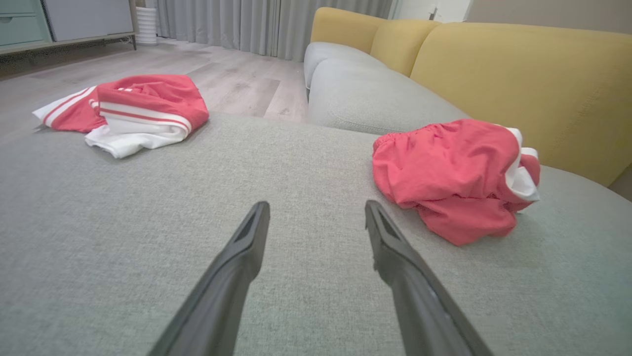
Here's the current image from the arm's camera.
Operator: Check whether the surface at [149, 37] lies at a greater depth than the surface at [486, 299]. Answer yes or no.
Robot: Yes.
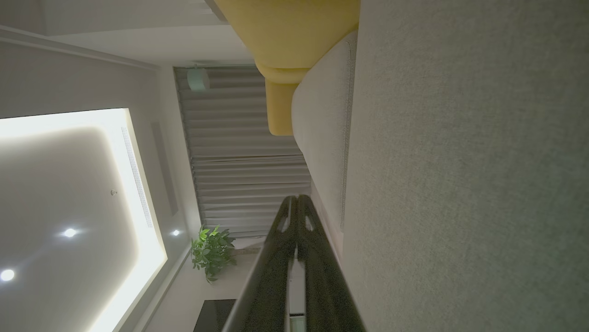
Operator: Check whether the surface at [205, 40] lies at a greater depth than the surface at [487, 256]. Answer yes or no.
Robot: Yes.
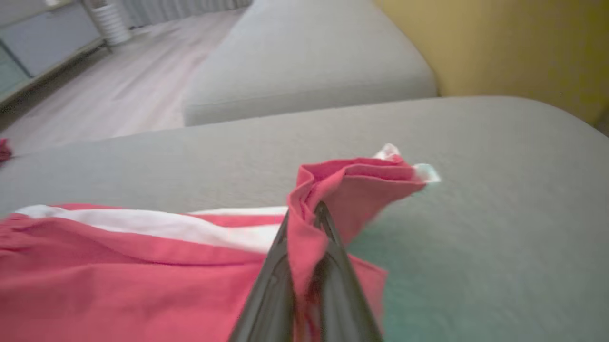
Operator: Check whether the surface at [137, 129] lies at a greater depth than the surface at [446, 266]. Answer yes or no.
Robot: Yes.
